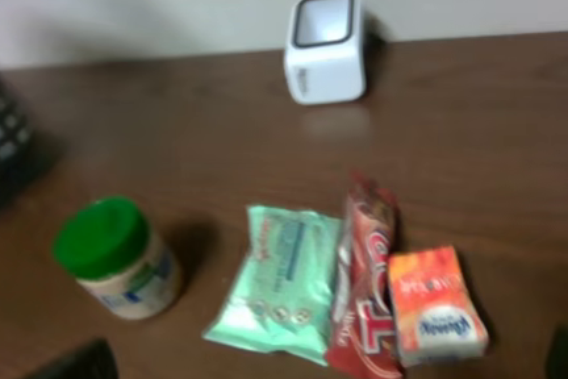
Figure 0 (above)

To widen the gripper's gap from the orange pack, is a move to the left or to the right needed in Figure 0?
left
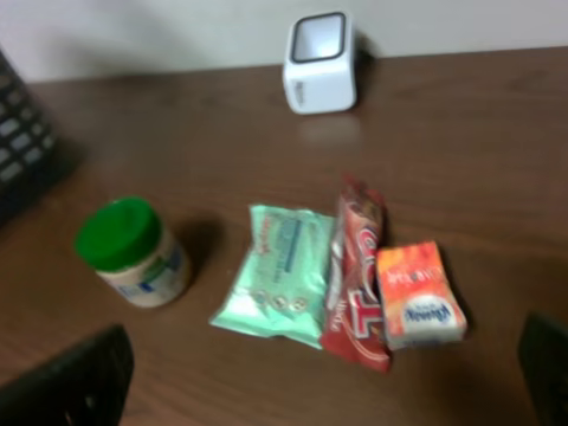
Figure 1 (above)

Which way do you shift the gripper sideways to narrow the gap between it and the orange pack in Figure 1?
right
